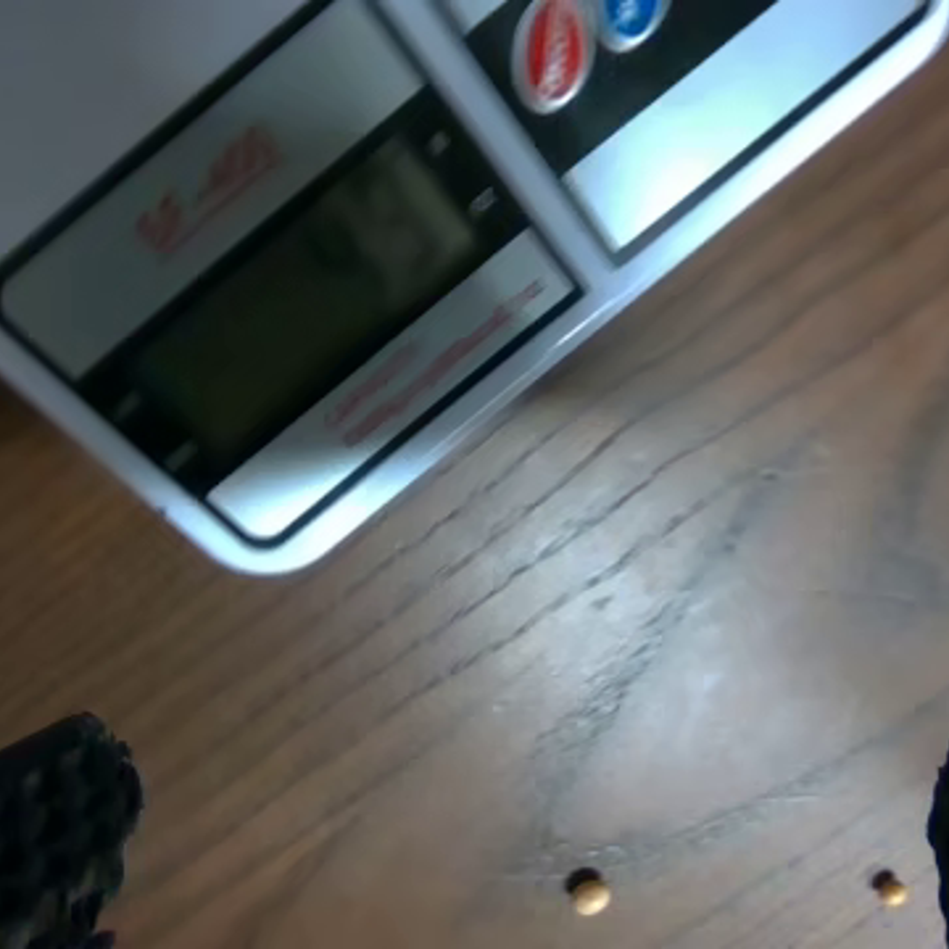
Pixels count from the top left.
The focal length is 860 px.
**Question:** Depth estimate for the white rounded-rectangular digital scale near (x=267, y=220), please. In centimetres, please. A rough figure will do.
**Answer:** around 12 centimetres

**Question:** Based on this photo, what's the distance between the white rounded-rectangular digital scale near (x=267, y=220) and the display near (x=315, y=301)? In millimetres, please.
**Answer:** around 13 millimetres

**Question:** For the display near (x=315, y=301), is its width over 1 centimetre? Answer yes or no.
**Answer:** yes

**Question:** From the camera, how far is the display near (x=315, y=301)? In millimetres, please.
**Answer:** around 127 millimetres

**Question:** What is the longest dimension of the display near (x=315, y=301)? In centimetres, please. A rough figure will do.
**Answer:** around 5 centimetres

